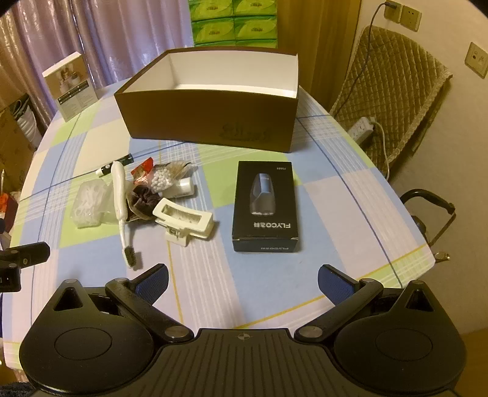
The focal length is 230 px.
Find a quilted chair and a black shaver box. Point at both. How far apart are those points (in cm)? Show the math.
Quilted chair: pixel (393, 91), depth ≈ 70.6 cm
Black shaver box: pixel (264, 206), depth ≈ 28.2 cm
Gap in the image plane ≈ 78.6 cm
Depth gap = 70.6 - 28.2 = 42.4 cm
Straight-line distance = sqrt(gap in the image plane^2 + depth gap^2) = sqrt(78.6^2 + 42.4^2) = 89.3 cm
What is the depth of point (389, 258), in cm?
27.9
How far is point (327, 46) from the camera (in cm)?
79.3
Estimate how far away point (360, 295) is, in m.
0.07
